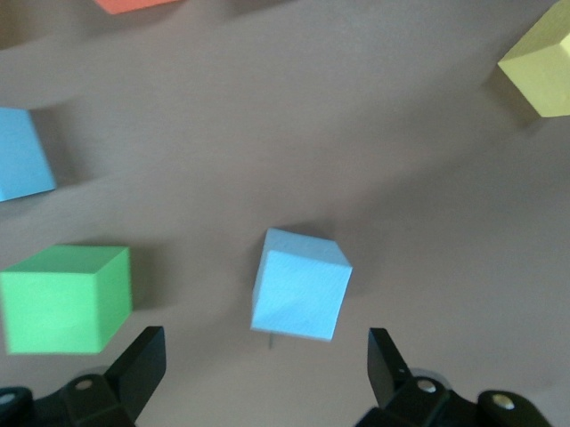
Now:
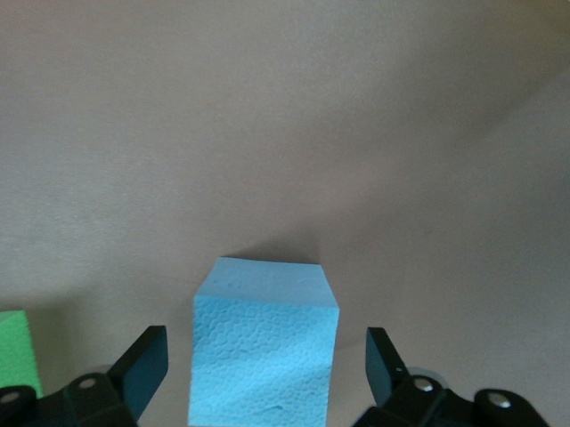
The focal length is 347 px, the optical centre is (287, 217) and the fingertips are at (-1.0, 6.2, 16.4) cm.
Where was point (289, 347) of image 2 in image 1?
[319, 287]
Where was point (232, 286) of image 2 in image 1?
[286, 247]
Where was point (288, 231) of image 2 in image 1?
[315, 213]
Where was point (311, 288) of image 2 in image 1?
[333, 255]
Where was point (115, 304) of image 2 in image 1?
[192, 250]
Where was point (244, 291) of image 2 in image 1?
[294, 251]
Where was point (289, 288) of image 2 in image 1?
[320, 253]
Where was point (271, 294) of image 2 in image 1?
[311, 255]
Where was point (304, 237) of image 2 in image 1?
[325, 218]
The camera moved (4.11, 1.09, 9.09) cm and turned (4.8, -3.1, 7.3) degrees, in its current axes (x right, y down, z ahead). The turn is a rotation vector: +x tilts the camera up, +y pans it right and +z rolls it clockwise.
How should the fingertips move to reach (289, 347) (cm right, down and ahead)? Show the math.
Match in image 1: (319, 287)
Lens distortion: small
Corrected for the turn = (319, 287) rotated by (-4.8, 3.1, -7.3) degrees = (350, 312)
Disparity in x = 350 − 289 = 61 px
Pixels from centre = 350 − 287 = 63 px
Depth = (focal length × move right − pixels from centre × move ahead) / disparity = (347 × 4.11 − 63 × 9.09) / 61 = (1426.17 − 572.67) / 61 = 853.5 / 61 = 14.0 cm
Right of the camera = (x − centre x) × depth / focal length = (289 − 287) × 14.0 / 347 = 0.1 cm
Down from the camera = (y − centre y) × depth / focal length = (347 − 217) × 14.0 / 347 = 5.2 cm
From the fingertips = (right, down, depth) − fingertips = (0.1, 5.2, 14.0) − (-1.0, 6.2, 16.4) = (1.1, -1.0, -2.4) cm
Would the fingertips close on that exact spot? maybe
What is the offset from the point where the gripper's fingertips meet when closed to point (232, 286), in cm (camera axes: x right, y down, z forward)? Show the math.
Match in image 1: (286, 247)
Lens distortion: small
Corrected for the turn = (286, 247) rotated by (-4.8, 3.1, -7.3) degrees = (311, 275)
Disparity in x = 311 − 232 = 79 px
Pixels from centre = 311 − 287 = 24 px
Depth = (focal length × move right − pixels from centre × move ahead) / disparity = (347 × 4.11 − 24 × 9.09) / 79 = (1426.17 − 218.16) / 79 = 1208.01 / 79 = 15.3 cm
Right of the camera = (x − centre x) × depth / focal length = (232 − 287) × 15.3 / 347 = -2.4 cm
Down from the camera = (y − centre y) × depth / focal length = (286 − 217) × 15.3 / 347 = 3.0 cm
From the fingertips = (right, down, depth) − fingertips = (-2.4, 3.0, 15.3) − (-1.0, 6.2, 16.4) = (-1.4, -3.2, -1.1) cm
Would the fingertips close on that exact spot? no
